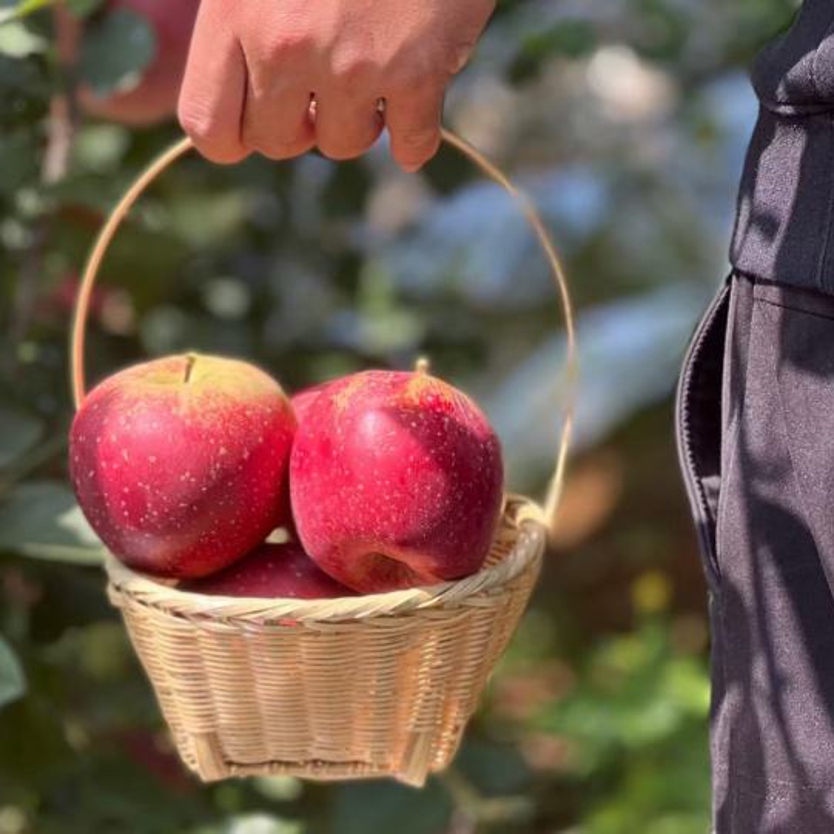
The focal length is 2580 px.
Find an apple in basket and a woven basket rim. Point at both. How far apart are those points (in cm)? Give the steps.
Apple in basket: pixel (395, 480), depth ≈ 85.1 cm
Woven basket rim: pixel (346, 606), depth ≈ 82.7 cm
Offset across the image ≈ 4.3 cm
Depth offset = 85.1 - 82.7 = 2.4 cm
Straight-line distance = √(offset across the image² + depth offset²) = √(4.3² + 2.4²) = 4.9 cm
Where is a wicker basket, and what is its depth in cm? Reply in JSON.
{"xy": [330, 645], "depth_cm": 84.4}
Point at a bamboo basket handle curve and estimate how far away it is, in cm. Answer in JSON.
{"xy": [449, 139], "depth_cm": 89.9}
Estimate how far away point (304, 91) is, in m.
0.804
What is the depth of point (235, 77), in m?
0.812
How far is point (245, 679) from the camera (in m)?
0.860
